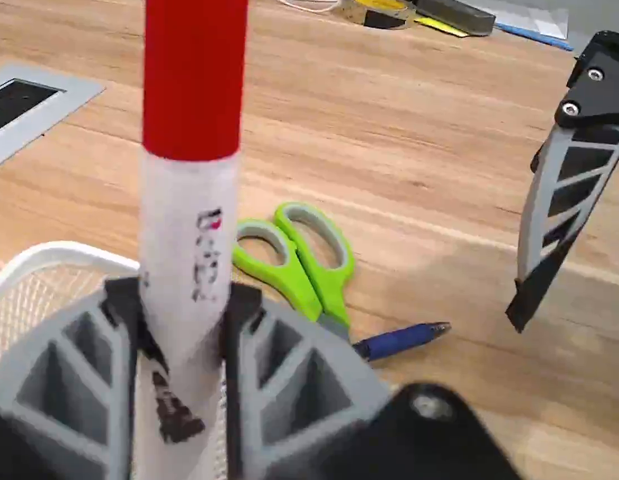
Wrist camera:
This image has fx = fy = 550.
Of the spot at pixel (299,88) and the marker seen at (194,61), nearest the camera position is the marker seen at (194,61).
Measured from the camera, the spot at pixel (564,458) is 28 cm away.
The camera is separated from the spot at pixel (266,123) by 49 cm.
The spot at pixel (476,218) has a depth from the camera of 43 cm.
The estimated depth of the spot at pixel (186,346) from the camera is 11 cm.
